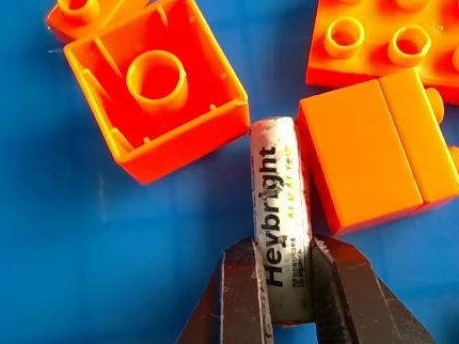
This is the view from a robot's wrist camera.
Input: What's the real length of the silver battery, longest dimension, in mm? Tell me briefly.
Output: Along its longest axis, the silver battery measures 49 mm.
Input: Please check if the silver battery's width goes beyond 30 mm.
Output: nope
